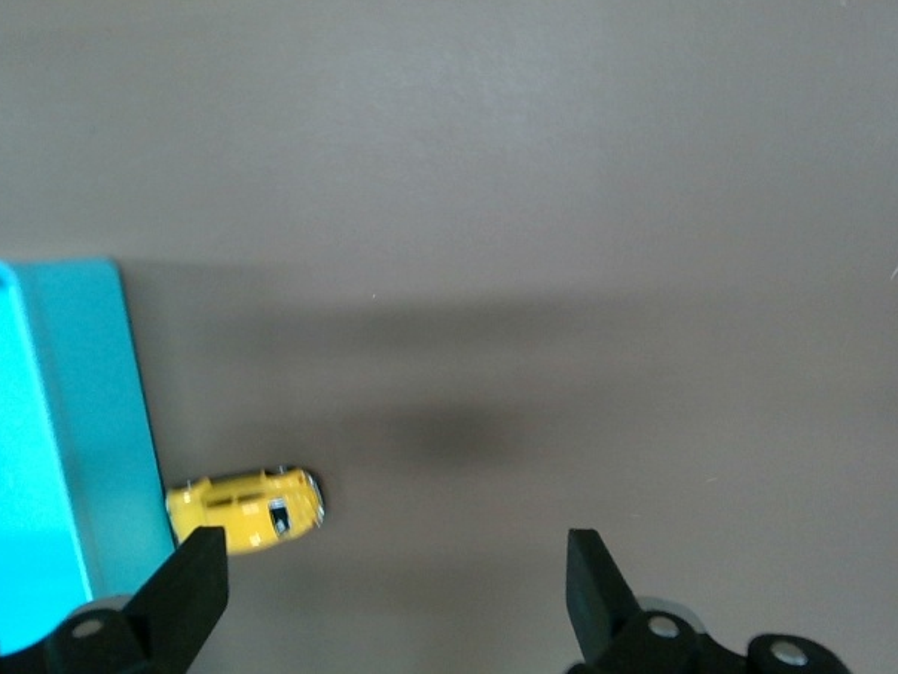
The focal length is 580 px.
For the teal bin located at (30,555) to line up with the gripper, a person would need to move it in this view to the right.
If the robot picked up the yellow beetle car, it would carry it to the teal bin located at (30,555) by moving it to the left in the frame.
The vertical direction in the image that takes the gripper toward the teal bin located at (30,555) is down.
